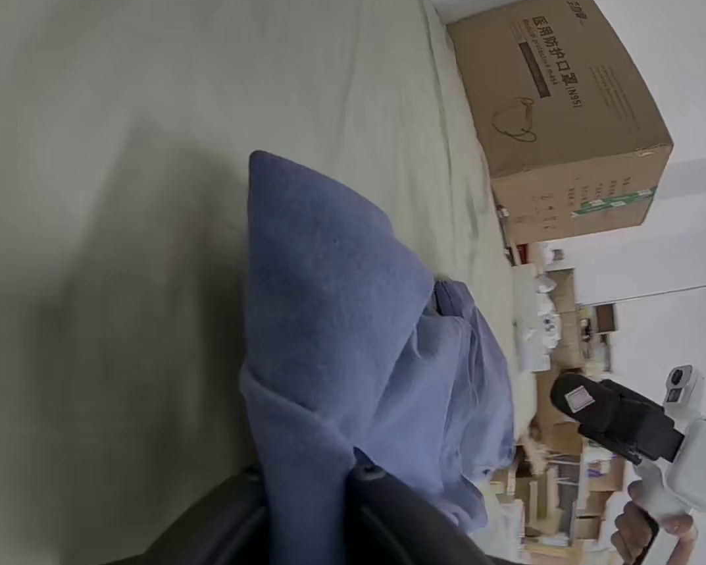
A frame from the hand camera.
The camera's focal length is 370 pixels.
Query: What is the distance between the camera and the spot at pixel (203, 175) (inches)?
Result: Around 4.5 inches
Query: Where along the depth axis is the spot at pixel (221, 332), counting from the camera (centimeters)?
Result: Around 11.1 centimeters
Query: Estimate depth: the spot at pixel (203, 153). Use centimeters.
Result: Around 11.4 centimeters
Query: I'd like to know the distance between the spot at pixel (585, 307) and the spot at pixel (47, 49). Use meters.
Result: Around 3.213 meters
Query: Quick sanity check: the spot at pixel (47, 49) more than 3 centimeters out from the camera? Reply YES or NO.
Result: YES
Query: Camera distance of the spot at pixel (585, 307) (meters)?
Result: Around 2.622 meters
